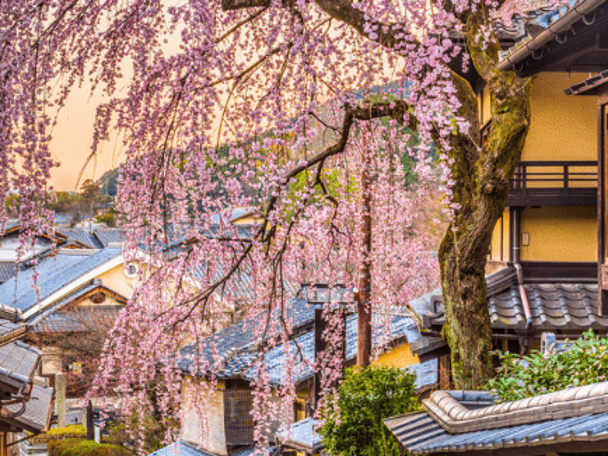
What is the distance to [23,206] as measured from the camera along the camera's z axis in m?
8.58

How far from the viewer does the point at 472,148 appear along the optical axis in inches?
410

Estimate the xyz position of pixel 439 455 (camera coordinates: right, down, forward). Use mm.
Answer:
(1435, 2426, 9837)

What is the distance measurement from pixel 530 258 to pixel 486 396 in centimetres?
668

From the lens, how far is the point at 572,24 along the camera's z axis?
28.2 ft

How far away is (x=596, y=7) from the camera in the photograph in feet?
26.4

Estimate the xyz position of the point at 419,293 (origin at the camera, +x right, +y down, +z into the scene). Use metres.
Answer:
(2.62, 1.49, 21.17)

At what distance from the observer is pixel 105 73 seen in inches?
364

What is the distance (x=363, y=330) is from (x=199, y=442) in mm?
15673

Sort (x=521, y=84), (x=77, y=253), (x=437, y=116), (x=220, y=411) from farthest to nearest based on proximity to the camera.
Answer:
(x=77, y=253)
(x=220, y=411)
(x=521, y=84)
(x=437, y=116)

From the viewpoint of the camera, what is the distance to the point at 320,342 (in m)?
21.9

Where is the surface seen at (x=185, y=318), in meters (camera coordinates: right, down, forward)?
(-1.36, 1.04, 10.53)

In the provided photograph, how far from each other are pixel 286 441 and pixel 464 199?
38.2ft

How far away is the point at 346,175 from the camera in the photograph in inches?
529

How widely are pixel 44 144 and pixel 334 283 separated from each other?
6028mm

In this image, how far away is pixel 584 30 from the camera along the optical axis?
29.3ft

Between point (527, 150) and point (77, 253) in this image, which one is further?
point (77, 253)

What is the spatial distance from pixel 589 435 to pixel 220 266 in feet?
24.9

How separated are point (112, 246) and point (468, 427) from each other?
4569cm

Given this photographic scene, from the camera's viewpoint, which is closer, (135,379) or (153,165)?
(153,165)

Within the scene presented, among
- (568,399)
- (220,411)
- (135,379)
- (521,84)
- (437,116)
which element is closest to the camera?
(568,399)

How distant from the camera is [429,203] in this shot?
26.6 metres

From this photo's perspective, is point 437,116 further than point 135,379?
No
